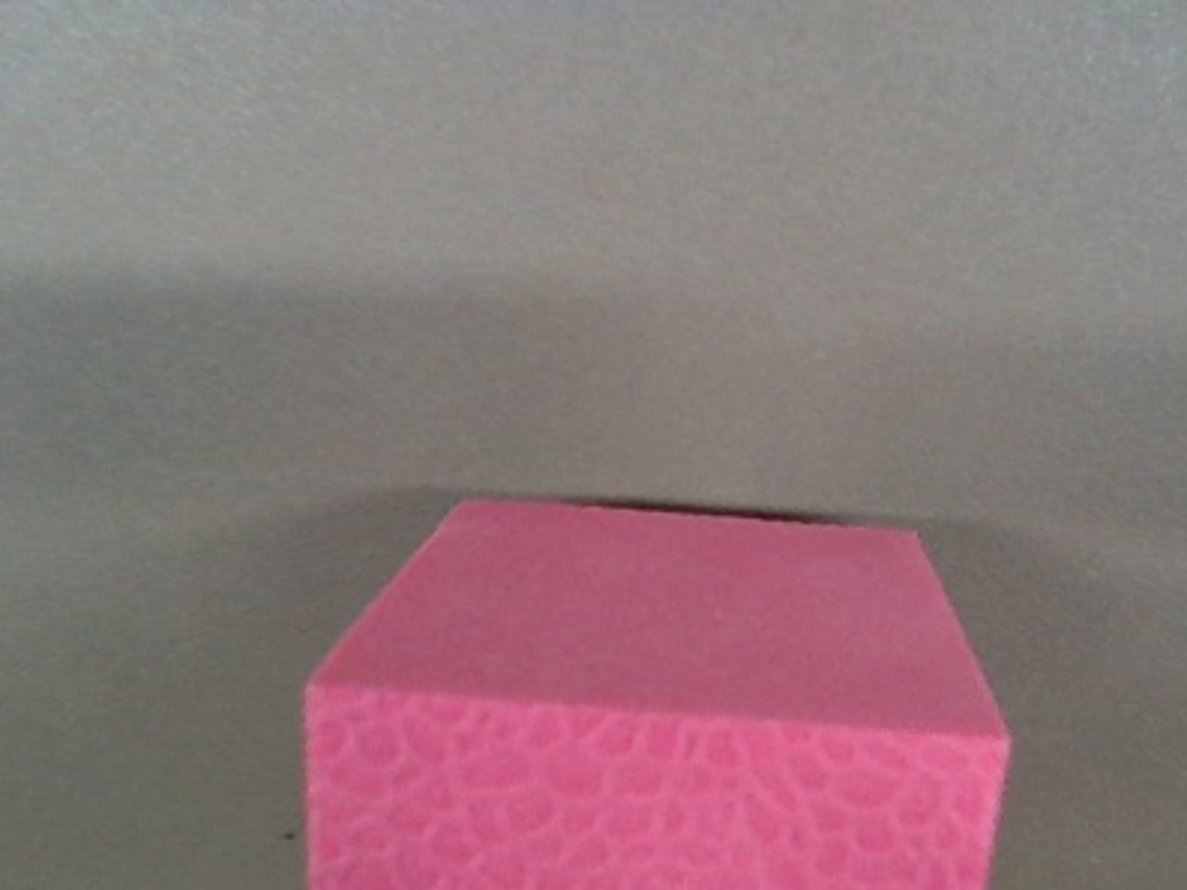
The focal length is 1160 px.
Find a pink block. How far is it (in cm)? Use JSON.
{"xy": [654, 774], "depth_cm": 9.5}
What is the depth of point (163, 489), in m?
0.18
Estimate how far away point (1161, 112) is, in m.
0.16
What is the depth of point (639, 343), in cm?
16.9
